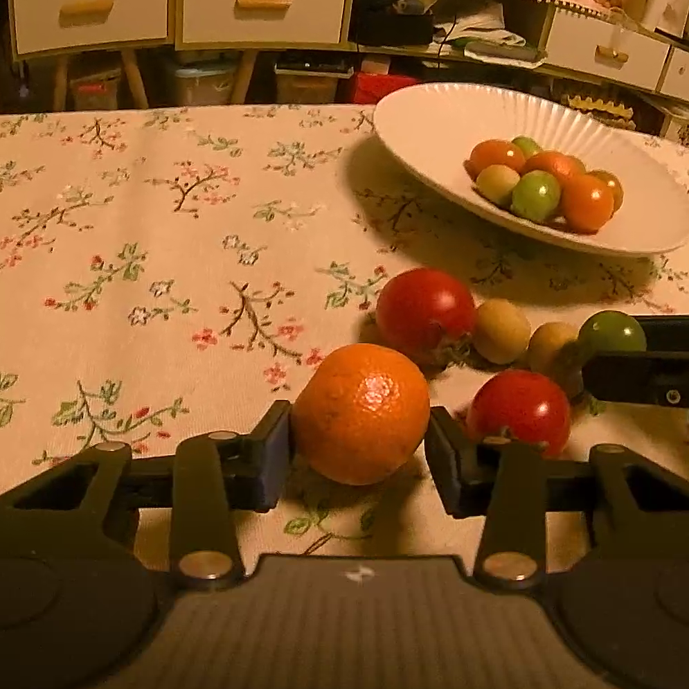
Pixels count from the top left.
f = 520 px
[request] Would a rightward swipe starting at the orange seen at (361, 410), as seen by the camera, head toward the red tomato seen at (519, 410)?
[reply] yes
[request] Camera's view: is rightward or leftward the way to push the orange seen at (361, 410) so it ends up touching the worktop seen at (28, 252)?
[reply] leftward
[request] If you index the photo as a matrix with rows counted from the top, does the red tomato seen at (519, 410) sit in an earlier row than the worktop seen at (28, 252)?
[reply] no
[request] After exchanging the two side halves of this picture, would the right half contain the worktop seen at (28, 252)?
[reply] yes
[request] Would tapping the red tomato seen at (519, 410) from the left move it closer to the middle of the image?
[reply] no
